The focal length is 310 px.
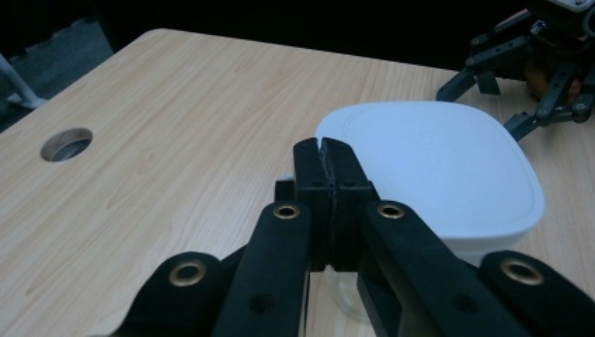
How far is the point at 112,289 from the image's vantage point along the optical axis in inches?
8.34

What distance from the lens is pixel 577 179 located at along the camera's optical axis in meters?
0.26

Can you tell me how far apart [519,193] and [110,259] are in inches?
10.12

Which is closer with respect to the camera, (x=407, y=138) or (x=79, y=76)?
(x=407, y=138)

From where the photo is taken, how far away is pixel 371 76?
0.37 meters

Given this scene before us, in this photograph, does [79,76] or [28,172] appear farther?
[79,76]

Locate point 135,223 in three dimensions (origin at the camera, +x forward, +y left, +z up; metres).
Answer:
(0.246, 0.132, -0.045)

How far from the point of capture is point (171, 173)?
0.916 ft

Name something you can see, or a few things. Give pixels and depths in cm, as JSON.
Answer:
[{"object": "lid", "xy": [434, 164], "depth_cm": 12.5}]

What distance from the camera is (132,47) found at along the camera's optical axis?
1.439ft

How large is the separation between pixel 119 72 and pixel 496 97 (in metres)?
0.46

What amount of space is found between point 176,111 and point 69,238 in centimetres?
16.1

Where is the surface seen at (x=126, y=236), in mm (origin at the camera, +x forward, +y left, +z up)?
(239, 135, -53)

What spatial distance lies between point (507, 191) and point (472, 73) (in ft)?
0.76

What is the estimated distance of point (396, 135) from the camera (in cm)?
14.0

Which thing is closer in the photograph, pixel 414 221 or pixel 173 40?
pixel 414 221

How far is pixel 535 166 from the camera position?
0.886 ft

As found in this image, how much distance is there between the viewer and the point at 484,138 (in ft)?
0.44
